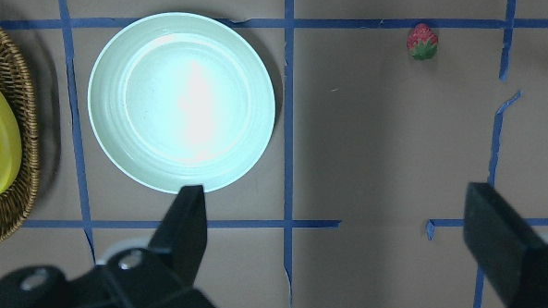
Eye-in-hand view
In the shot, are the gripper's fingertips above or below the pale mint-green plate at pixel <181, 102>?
below

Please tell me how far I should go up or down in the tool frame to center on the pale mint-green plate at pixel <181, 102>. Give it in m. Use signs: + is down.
0.038

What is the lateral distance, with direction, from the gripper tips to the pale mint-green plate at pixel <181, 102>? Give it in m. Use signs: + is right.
-0.150

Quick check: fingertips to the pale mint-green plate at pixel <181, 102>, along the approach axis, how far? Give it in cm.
30.5

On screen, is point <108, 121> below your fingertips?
no

